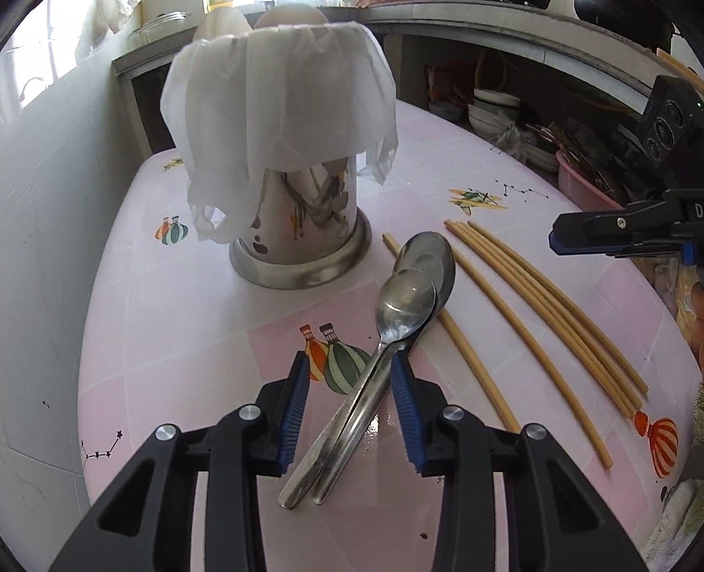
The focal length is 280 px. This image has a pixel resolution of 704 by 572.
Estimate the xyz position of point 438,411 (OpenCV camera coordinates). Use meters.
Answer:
(0.027, 0.039, 0.078)

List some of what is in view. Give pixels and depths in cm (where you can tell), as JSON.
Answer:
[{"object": "utensil holder", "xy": [296, 186], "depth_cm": 15.0}, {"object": "white tiled wall", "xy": [34, 213]}, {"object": "pink table", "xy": [172, 314], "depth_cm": 18.2}, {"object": "pink basin", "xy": [576, 176], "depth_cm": 41.6}]

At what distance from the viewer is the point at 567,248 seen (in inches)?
4.45

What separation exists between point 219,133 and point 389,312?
126mm

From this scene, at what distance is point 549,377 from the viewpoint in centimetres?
15.2

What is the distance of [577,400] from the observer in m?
0.135

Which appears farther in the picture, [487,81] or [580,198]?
[487,81]

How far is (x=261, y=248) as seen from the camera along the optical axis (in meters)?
0.187

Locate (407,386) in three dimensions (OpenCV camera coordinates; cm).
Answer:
(1.9, 3.5, 9.4)

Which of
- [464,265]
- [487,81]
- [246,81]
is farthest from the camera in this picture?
[487,81]

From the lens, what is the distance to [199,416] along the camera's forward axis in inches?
5.39

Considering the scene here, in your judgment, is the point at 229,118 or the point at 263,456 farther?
the point at 229,118

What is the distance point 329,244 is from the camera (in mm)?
195

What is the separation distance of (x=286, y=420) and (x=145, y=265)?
23.0 centimetres

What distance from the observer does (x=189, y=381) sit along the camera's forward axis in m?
0.151

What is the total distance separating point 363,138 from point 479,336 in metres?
0.142

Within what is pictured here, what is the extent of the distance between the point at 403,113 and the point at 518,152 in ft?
1.152

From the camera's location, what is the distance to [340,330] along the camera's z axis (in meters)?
0.178
